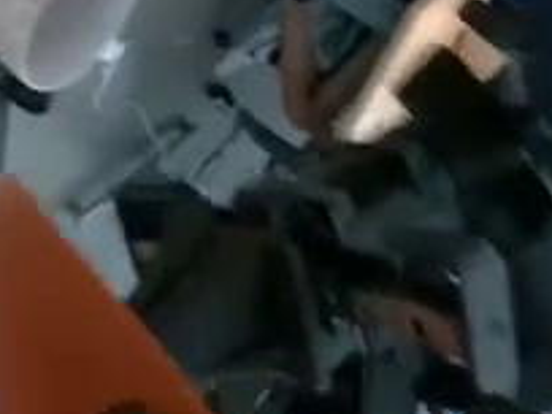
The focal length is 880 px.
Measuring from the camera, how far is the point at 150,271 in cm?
29.9

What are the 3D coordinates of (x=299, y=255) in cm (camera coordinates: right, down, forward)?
(0.7, 1.6, 28.1)

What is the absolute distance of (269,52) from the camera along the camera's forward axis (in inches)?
126.70

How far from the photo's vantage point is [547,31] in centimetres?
33.8

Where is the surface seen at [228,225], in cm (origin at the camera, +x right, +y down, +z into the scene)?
(-1.7, 0.7, 30.5)

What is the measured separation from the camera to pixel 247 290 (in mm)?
286

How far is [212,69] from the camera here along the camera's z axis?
3217mm

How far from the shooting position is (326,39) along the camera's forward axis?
2.798m

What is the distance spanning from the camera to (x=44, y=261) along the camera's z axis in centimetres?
13.7

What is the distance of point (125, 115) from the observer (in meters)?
2.875

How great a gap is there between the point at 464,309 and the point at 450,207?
9.8 centimetres

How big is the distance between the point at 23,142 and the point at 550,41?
2.224m

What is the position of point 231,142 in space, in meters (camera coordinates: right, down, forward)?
(-0.205, -0.280, 3.888)

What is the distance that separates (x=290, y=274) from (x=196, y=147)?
3357mm

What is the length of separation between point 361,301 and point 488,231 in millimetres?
90

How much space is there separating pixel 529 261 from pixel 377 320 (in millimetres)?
89

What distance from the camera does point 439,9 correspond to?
218.2cm

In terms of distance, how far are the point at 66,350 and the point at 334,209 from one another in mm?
178
